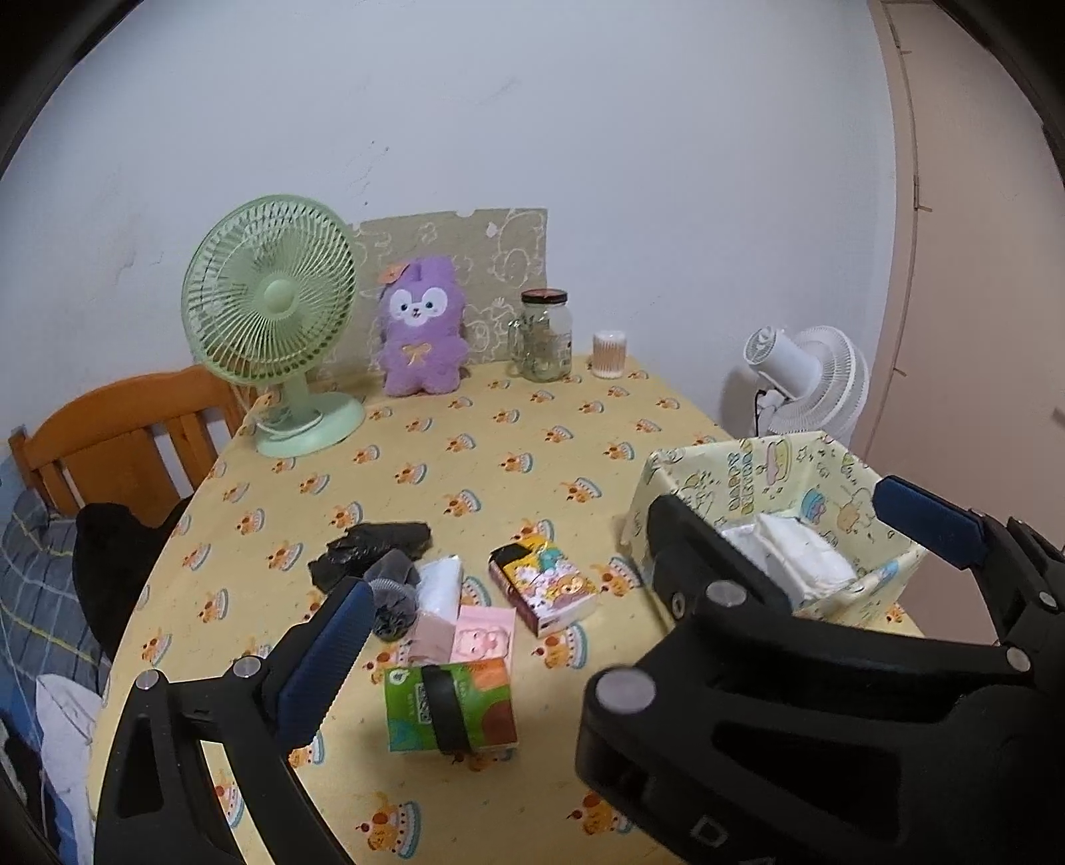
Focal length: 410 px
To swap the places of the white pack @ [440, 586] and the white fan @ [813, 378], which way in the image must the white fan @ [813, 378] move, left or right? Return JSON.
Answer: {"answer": "left"}
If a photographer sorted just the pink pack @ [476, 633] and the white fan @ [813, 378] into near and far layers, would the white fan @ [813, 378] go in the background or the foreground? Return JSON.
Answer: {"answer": "the background"}
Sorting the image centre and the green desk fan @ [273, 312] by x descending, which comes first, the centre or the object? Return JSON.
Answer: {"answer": "the centre"}
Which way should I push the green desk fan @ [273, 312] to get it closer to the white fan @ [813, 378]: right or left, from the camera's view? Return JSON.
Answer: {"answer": "right"}
